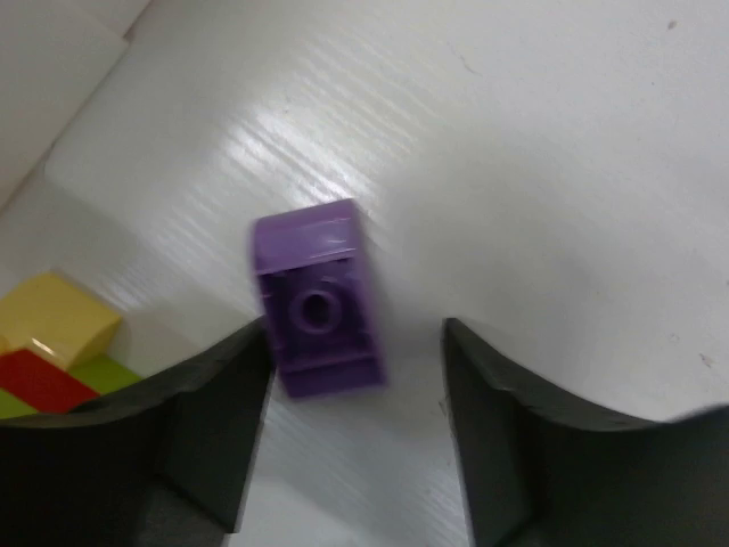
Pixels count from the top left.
Scanning the photo from its right edge to its left, does the centre come after or before the yellow lego at pixel [49, 318]?
Answer: before
A curtain is lowered over the photo from its top edge. Which of the lime green brick at pixel [99, 373] or the purple curved brick at pixel [310, 261] gets covered first?
Answer: the purple curved brick
Is it accurate to tell a viewer of this photo that the purple curved brick at pixel [310, 261] sits on the right side of the lime green brick at pixel [99, 373]?
Answer: yes
To close the horizontal gap between the lime green brick at pixel [99, 373] and the gripper by moving only the lime green brick at pixel [99, 373], should it be shifted left or right?
Answer: right
